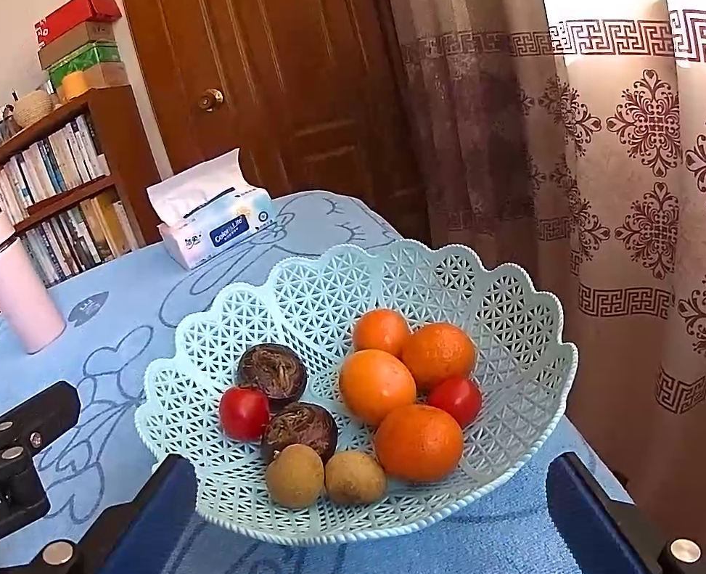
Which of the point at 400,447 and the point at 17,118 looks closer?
the point at 400,447

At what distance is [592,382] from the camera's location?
0.677 meters

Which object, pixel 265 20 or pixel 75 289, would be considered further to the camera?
pixel 265 20

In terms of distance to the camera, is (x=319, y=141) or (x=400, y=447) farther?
(x=319, y=141)

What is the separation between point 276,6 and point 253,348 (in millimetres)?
1237

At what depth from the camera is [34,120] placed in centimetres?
101.3

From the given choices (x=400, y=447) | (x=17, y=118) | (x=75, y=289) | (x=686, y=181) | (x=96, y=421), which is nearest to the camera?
(x=400, y=447)

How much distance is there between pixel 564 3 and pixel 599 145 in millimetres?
203

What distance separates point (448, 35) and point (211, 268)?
0.675 meters

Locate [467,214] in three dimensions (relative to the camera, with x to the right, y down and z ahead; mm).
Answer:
(255, -166, 971)

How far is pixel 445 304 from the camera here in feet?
0.904

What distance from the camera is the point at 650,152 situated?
486mm

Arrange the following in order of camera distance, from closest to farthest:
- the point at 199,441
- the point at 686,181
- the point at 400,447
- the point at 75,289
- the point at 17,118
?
the point at 400,447 → the point at 199,441 → the point at 686,181 → the point at 75,289 → the point at 17,118

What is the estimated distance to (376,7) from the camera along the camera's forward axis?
112.4 cm

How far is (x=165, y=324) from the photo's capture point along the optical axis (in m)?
0.378

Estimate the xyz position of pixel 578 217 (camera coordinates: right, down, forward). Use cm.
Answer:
(32.8, -10.9, 59.0)

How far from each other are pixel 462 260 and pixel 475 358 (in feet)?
0.211

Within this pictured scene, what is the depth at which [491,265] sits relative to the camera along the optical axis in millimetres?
980

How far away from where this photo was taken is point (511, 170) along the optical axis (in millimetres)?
893

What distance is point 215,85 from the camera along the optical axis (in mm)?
1217

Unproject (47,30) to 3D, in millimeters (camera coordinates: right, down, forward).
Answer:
(-920, -810, 946)

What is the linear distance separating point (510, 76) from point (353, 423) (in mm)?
835

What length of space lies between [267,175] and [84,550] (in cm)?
136.5
